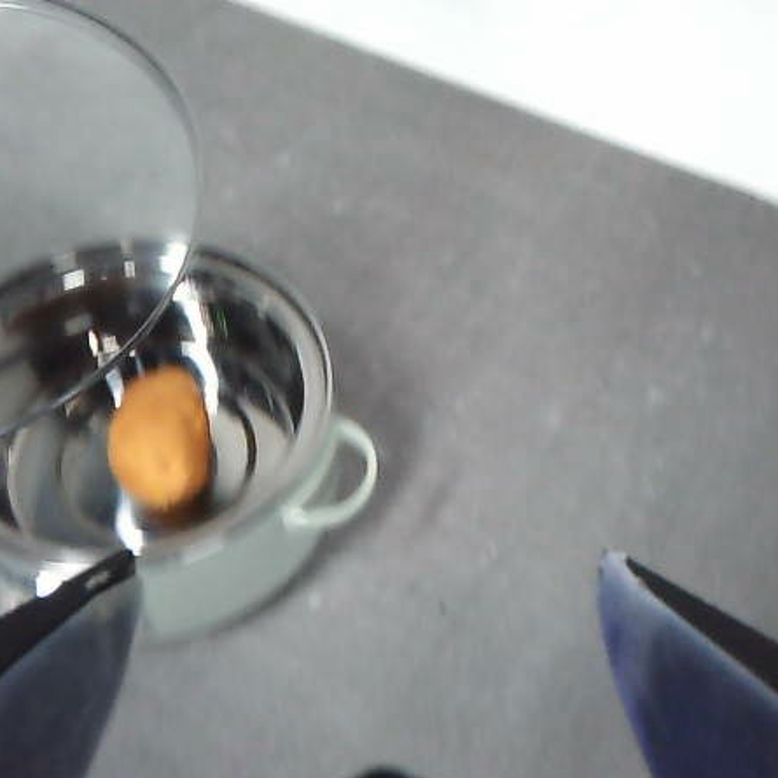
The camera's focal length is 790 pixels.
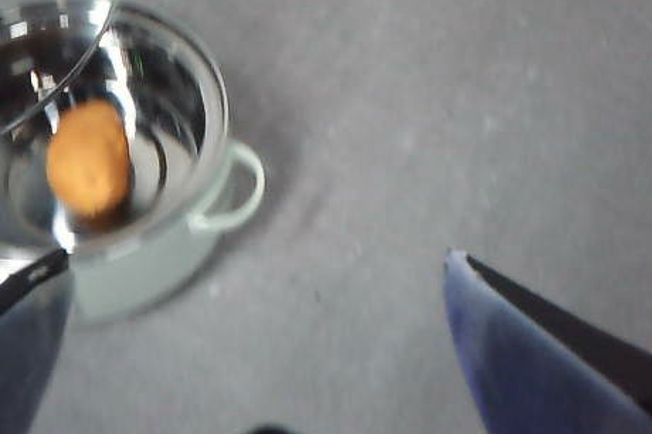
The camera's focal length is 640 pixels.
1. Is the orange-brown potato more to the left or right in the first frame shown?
Left.
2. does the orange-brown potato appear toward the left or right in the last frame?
Left.
